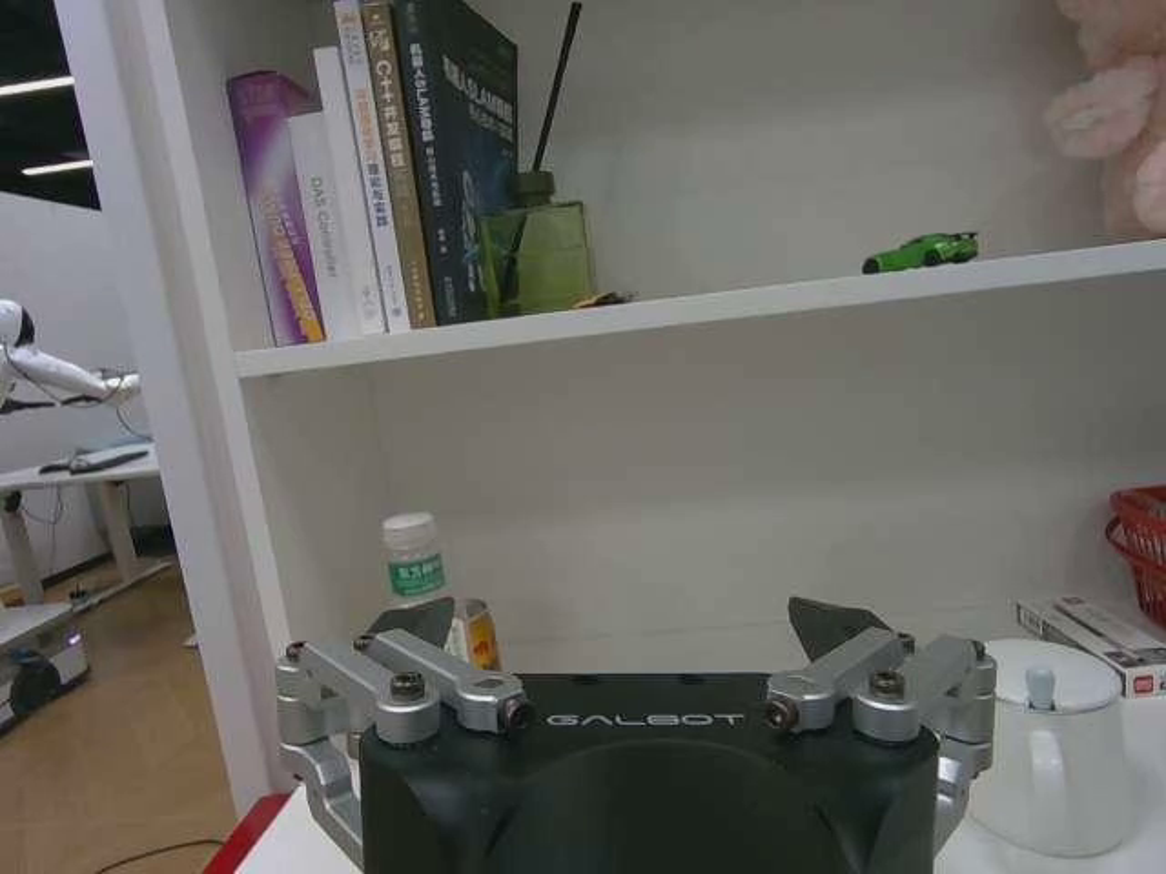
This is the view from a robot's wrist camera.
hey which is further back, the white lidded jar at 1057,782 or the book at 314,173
It's the book.

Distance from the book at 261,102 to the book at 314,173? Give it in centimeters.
The distance is about 7cm.

